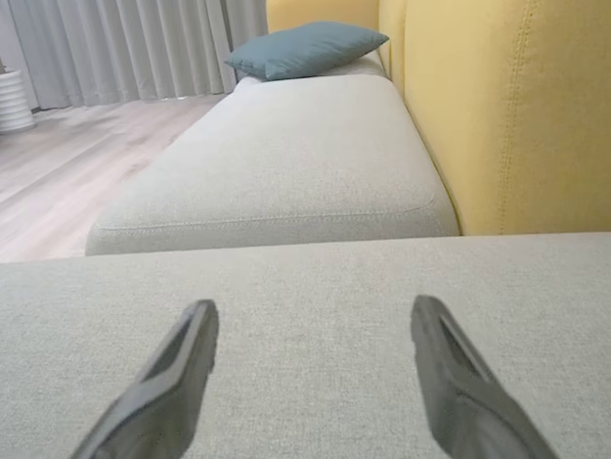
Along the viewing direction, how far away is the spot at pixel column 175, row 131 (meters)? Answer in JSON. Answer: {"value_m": 2.8}
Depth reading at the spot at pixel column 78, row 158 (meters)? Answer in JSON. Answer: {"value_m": 2.5}
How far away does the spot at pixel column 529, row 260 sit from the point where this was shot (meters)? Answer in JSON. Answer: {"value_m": 0.4}
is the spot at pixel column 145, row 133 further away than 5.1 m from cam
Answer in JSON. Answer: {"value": false}
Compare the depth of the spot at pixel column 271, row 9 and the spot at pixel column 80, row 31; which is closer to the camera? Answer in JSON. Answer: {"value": "spot at pixel column 271, row 9"}
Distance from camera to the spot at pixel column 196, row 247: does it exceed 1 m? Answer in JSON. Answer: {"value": false}
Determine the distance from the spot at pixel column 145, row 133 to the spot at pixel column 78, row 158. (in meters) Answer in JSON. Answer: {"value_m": 0.4}
